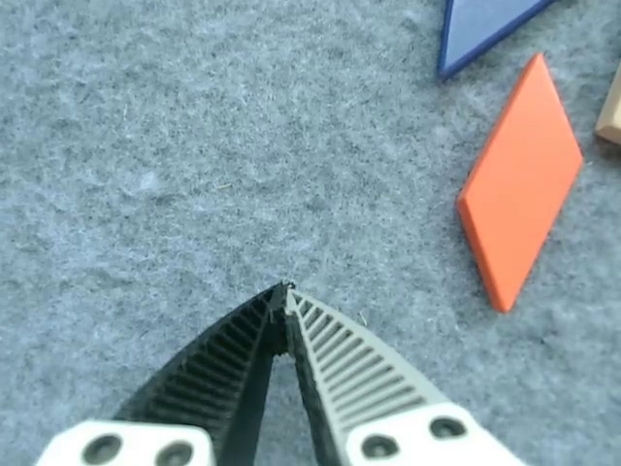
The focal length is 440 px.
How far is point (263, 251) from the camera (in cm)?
13.4
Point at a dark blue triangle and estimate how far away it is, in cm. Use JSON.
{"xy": [480, 23], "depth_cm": 12.7}
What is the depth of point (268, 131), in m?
0.136
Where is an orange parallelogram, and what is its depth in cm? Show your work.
Position in the image: (521, 185)
Endpoints: (476, 161), (563, 204)
Span in the image = sqrt((563 - 476)^2 + (204 - 161)^2) = 97 px
Physical span: about 2.6 cm
Depth = focal length * physical span / span in the image = 440 * 2.6 / 97 = 11.8 cm
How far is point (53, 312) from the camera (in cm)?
13.7
